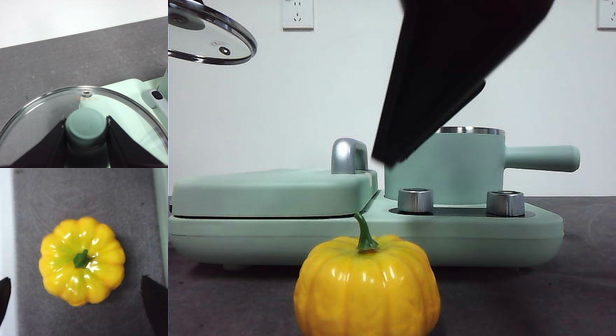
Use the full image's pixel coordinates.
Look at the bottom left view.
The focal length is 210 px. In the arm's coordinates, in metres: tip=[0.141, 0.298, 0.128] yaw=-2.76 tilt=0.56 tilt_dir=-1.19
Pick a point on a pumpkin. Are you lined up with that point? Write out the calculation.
Pumpkin: at (82, 260)
Where the gripper would land: (76, 280)
Gap right in the image ≈ 0.003 m
Gap up in the image ≈ 0.016 m
Image right, in the arm's axes = (cos(yaw), sin(yaw)) = (cos(-2.76), sin(-2.76)) = (-0.928, -0.372)
Image up, in the arm's axes = (-sin(yaw), cos(yaw)) = (0.372, -0.928)
Move = gap right * image right + gap up * image up = 0.003 * (-0.928, -0.372) + 0.016 * (0.372, -0.928) = (0.003, -0.016) m
New position = tip + move = (0.141, 0.298) + (0.003, -0.016) = (0.144, 0.282) m
Length of the move = sqrt(0.003^2 + (-0.016)^2) = 0.016 m
Lined up (within 0.02 m)? 0.016 < 0.02, so yes
